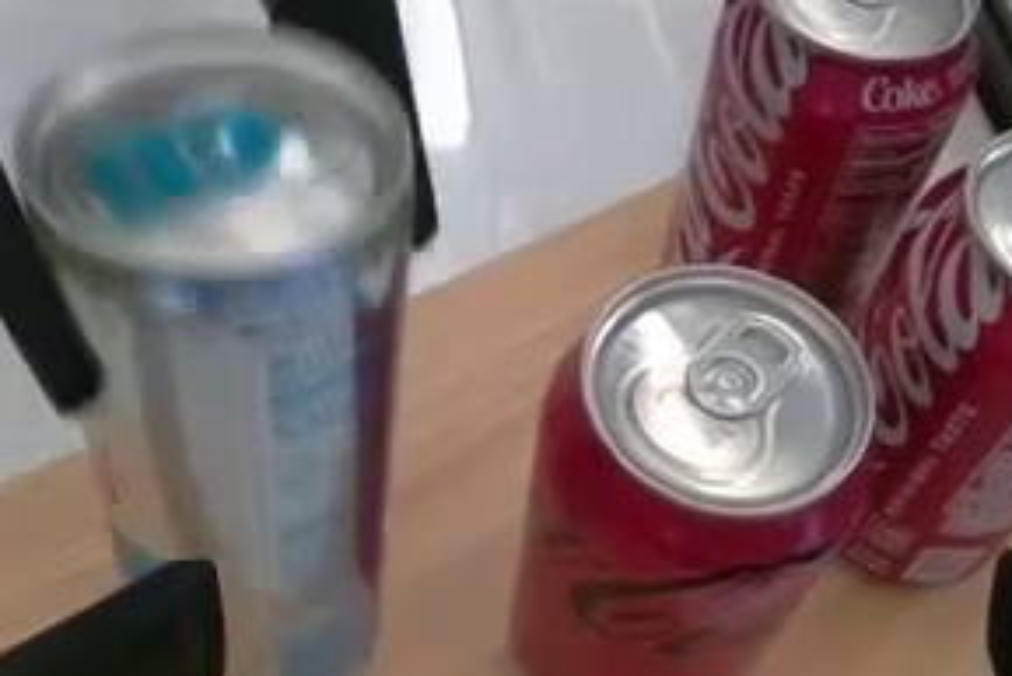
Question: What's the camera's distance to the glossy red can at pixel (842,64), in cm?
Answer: The glossy red can at pixel (842,64) sits about 26.0 cm away.

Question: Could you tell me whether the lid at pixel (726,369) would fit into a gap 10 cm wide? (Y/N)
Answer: Y

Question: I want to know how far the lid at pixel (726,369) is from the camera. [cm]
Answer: That's 21.1 cm.

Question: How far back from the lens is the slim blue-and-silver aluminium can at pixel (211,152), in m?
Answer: I'd say 0.152 m.

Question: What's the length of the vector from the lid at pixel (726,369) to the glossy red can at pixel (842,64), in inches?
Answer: The distance is about 3.8 in.

